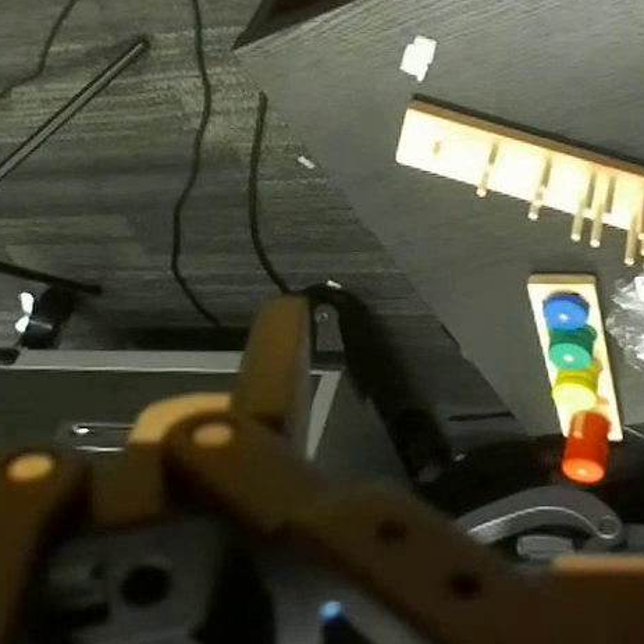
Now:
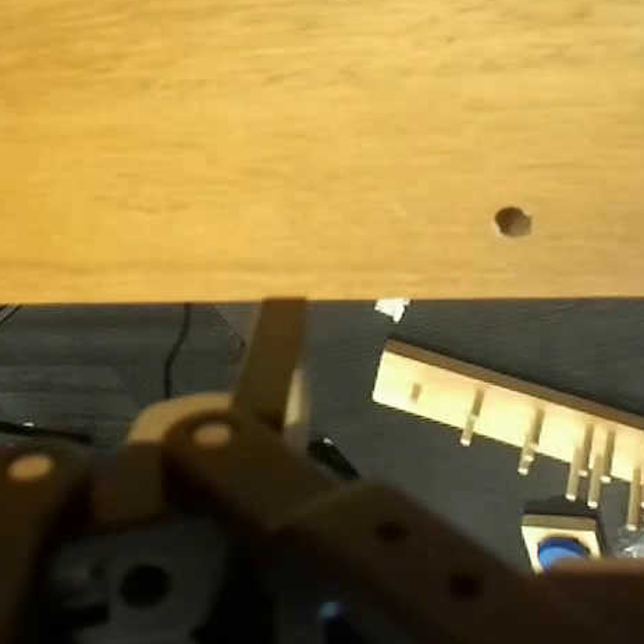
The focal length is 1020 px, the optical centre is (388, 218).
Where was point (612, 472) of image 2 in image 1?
[612, 220]
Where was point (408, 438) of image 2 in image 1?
[427, 202]
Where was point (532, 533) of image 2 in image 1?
[537, 291]
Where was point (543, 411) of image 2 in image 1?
[551, 161]
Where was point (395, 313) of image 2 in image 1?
[419, 71]
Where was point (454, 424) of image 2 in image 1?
[470, 181]
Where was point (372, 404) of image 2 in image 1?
[396, 166]
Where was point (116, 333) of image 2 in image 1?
[127, 181]
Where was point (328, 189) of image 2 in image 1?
out of view
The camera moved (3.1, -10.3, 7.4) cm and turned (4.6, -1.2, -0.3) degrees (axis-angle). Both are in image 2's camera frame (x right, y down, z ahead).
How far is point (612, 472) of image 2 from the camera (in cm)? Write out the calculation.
In image 1: (612, 220)
Lens distortion: small
Without the rotation = (612, 220) rotated by (-4.6, 1.2, 0.3) degrees = (635, 304)
Shift in y = 304 − 472 = -168 px
Pixels from centre = 304 − 218 = 86 px
Depth = (focal length × move down − pixels from centre × move ahead) / shift = (1020 × (-10.3) − 86 × 7.4) / (-168) = (-10506 − 636.4) / (-168) = -11142.4 / (-168) = 66.3 cm
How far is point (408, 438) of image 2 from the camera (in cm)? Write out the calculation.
In image 1: (427, 202)
Lens distortion: small
Without the rotation = (427, 202) rotated by (-4.6, 1.2, 0.3) degrees = (448, 284)
Shift in y = 284 − 438 = -154 px
Pixels from centre = 284 − 218 = 66 px
Depth = (focal length × move down − pixels from centre × move ahead) / shift = (1020 × (-10.3) − 66 × 7.4) / (-154) = (-10506 − 488.4) / (-154) = -10994.4 / (-154) = 71.4 cm
